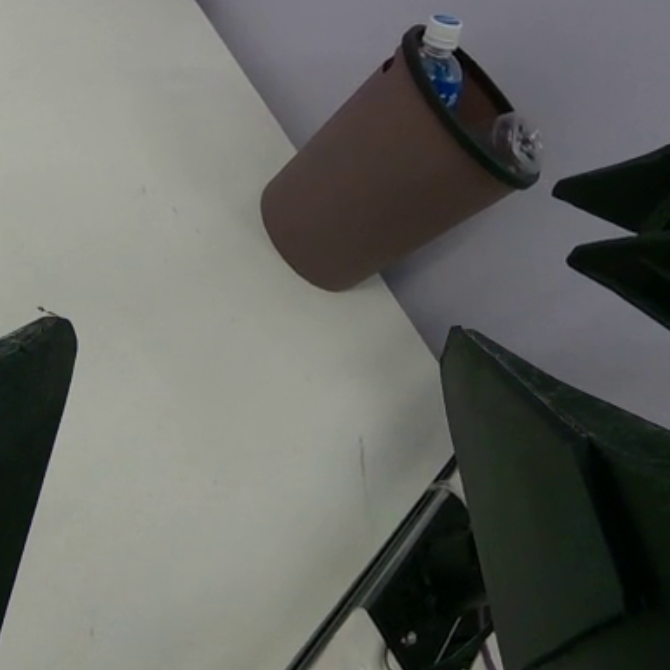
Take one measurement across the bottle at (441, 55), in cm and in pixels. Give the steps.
Real span ~ 7.3 cm
Edge pixels: (441, 16), (441, 100)
Span in the image = 100 - 16 = 84 px
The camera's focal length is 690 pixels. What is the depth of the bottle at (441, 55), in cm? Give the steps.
Depth = focal length * real span / span in the image = 690 * 7.3 / 84 = 60.0 cm
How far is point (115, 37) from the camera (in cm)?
76.6
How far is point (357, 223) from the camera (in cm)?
68.9
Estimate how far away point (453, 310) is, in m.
0.877
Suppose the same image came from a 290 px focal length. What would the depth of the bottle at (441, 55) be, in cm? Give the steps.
Depth = focal length * real span / span in the image = 290 * 7.3 / 84 = 25.2 cm
